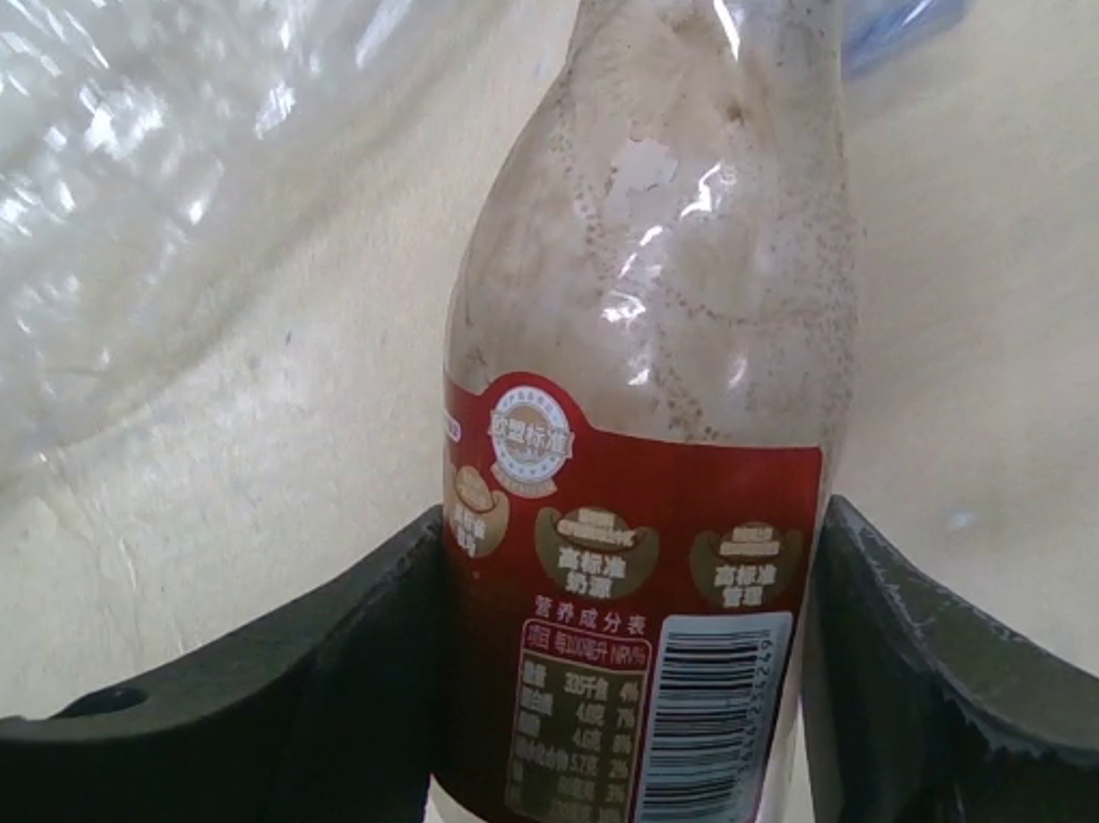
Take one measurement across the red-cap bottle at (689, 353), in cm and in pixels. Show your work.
Real size ≈ 5.2 cm
Edge pixels: (447, 342), (853, 362)
Size in the image = √((853 − 447)² + (362 − 342)²) = 406 px
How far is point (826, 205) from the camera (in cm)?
11.9
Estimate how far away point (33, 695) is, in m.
0.20
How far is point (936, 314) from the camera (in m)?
0.24
